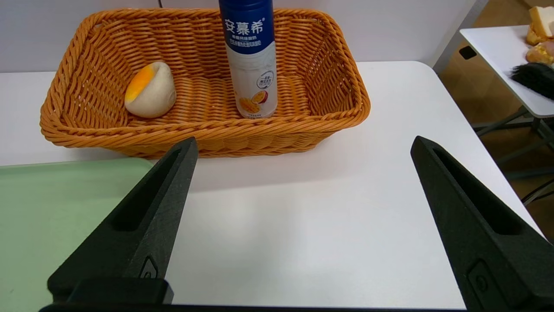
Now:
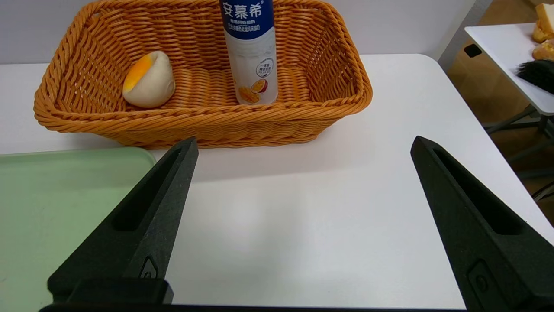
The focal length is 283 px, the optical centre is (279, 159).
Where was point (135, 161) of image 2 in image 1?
[137, 171]
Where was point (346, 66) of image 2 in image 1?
[345, 78]
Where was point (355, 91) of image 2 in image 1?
[354, 104]
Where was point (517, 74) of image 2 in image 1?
[511, 77]
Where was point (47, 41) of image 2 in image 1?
[48, 51]
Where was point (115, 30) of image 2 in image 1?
[117, 41]
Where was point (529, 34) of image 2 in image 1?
[523, 37]
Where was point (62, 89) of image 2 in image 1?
[67, 103]
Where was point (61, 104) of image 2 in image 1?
[66, 118]
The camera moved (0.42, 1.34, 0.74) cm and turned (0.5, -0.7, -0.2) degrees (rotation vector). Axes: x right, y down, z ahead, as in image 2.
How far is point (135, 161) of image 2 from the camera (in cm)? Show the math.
In image 1: (137, 171)
Lens distortion: small
Corrected for the turn = (137, 171) rotated by (-0.5, 0.7, 0.2) degrees = (141, 173)
Disparity in y = 173 - 161 = 12 px
Pixels from centre = 173 - 159 = 14 px
Depth = (focal length · move down - pixels from centre · move ahead) / disparity = (283 · 1.34 - 14 · 0.74) / 12 = (379.22 - 10.36) / 12 = 368.86 / 12 = 30.7 cm
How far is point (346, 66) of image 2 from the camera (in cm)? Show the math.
In image 1: (345, 78)
Lens distortion: small
Corrected for the turn = (345, 78) rotated by (-0.5, 0.7, 0.2) degrees = (349, 81)
Disparity in y = 81 - 66 = 15 px
Pixels from centre = 81 - 159 = -78 px
Depth = (focal length · move down - pixels from centre · move ahead) / disparity = (283 · 1.34 - (-78) · 0.74) / 15 = (379.22 - (-57.72)) / 15 = 436.94 / 15 = 29.1 cm
